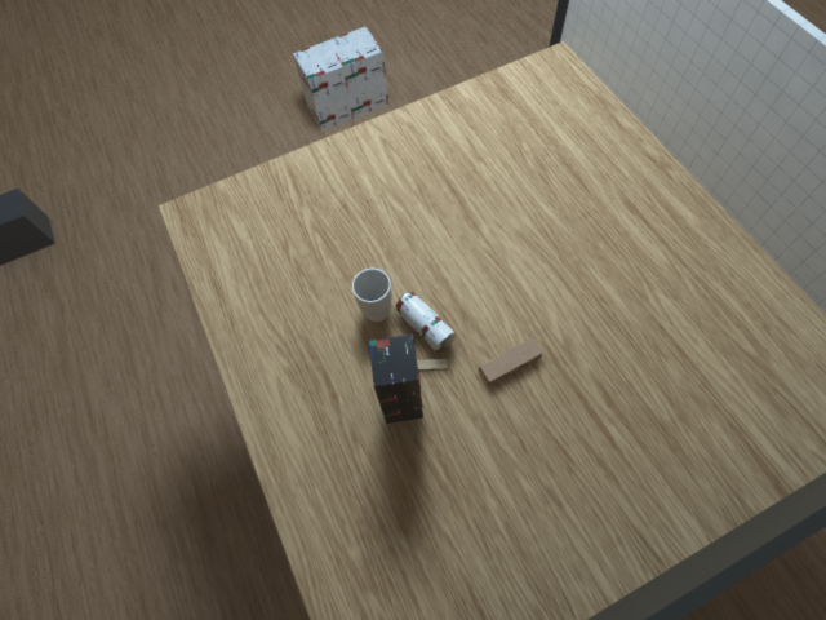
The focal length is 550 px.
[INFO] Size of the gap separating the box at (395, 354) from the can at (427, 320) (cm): 6.3
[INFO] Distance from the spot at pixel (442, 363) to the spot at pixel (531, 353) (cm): 17.8
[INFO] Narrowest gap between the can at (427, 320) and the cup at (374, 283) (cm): 0.9
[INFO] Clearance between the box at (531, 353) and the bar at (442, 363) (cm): 6.3
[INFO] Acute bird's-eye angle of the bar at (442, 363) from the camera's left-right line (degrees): 2
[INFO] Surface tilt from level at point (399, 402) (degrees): 90
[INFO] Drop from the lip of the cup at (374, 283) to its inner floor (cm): 10.7
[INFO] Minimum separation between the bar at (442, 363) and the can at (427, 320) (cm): 1.5
